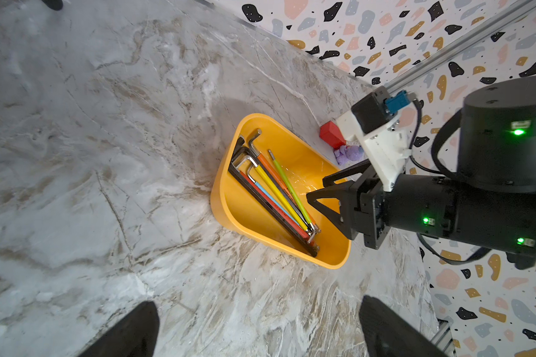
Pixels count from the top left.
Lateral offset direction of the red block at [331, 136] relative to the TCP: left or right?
right

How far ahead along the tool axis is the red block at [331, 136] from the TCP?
about 393 millimetres

